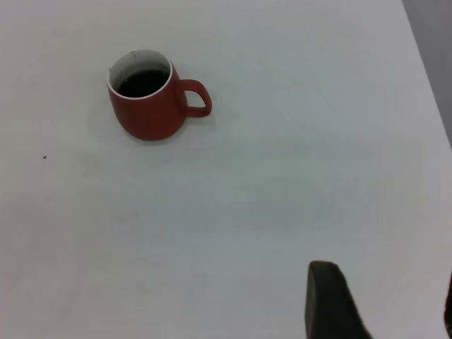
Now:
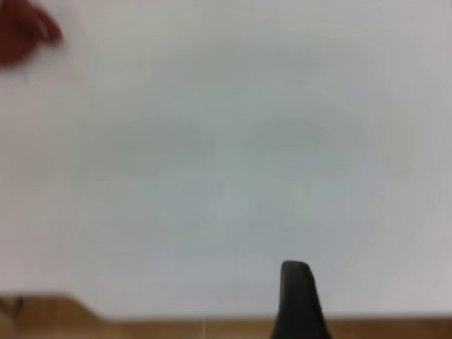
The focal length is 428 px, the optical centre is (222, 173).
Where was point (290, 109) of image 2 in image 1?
[282, 171]
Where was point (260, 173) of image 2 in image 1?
[257, 231]
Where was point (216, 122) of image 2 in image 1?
[213, 185]
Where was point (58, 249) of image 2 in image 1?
[61, 312]
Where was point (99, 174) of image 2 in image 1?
[103, 237]
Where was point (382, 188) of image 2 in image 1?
[374, 242]
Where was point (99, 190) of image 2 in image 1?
[102, 252]
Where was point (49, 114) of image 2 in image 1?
[57, 183]
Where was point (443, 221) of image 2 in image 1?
[435, 273]
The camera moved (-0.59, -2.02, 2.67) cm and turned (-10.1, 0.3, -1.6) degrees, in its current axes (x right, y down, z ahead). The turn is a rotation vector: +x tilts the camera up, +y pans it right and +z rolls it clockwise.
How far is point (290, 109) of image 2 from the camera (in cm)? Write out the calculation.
In image 1: (282, 171)
Lens distortion: small
Without the rotation = (282, 171) rotated by (10.1, -0.3, 1.6) degrees = (282, 96)
Disparity in y = 96 - 109 = -13 px
Pixels from centre = 96 - 173 = -77 px
Depth = (focal length * move down - pixels from centre * move ahead) / disparity = (428 * (-2.02) - (-77) * 2.67) / (-13) = (-864.56 - (-205.59)) / (-13) = -658.97 / (-13) = 50.7 cm
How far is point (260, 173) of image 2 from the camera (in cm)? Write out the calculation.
In image 1: (257, 231)
Lens distortion: small
Without the rotation = (257, 231) rotated by (10.1, -0.3, 1.6) degrees = (254, 156)
Disparity in y = 156 - 173 = -17 px
Pixels from centre = 156 - 173 = -17 px
Depth = (focal length * move down - pixels from centre * move ahead) / disparity = (428 * (-2.02) - (-17) * 2.67) / (-17) = (-864.56 - (-45.39)) / (-17) = -819.17 / (-17) = 48.2 cm
